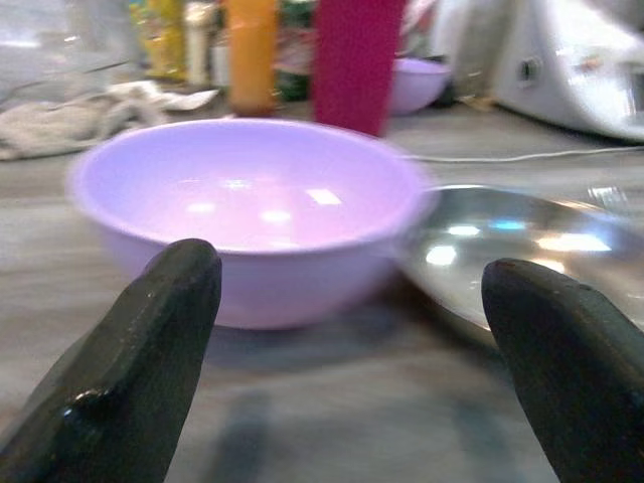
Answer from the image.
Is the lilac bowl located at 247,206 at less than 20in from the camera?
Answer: Yes
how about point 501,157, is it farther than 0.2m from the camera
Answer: Yes
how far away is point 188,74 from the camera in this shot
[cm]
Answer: Approx. 56.8cm
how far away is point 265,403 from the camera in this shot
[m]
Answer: Approx. 0.151m
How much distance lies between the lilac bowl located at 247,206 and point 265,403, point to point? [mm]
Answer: Approx. 113mm
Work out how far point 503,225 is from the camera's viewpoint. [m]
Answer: Approx. 0.254m
